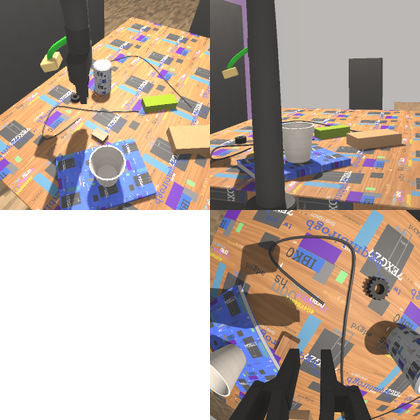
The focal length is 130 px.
Between the can at [417, 359] and the cup at [225, 366], how much farther out is the latter?
A: 0.052 m
B: 0.032 m
=> A: 0.052 m
distance the book at [240, 332] and the block at [286, 344]
A: 0.099 m
B: 0.194 m
C: 0.051 m
D: 0.378 m
=> A: 0.099 m
Let me know the depth of point [215, 346].
A: 0.254 m
B: 0.499 m
=> A: 0.254 m
For this image, determine the depth of point [302, 353].
A: 0.250 m
B: 0.113 m
C: 0.168 m
=> A: 0.250 m
How far does the camera sit from point [405, 271]?
A: 0.188 m
B: 0.123 m
C: 0.288 m
D: 0.080 m
=> A: 0.188 m
Estimate the camera's range to the block at [286, 344].
A: 0.228 m
B: 0.146 m
=> A: 0.228 m
is the gear at [382, 290] further away than 0.5 m from cam
A: Yes
B: No
=> B: No
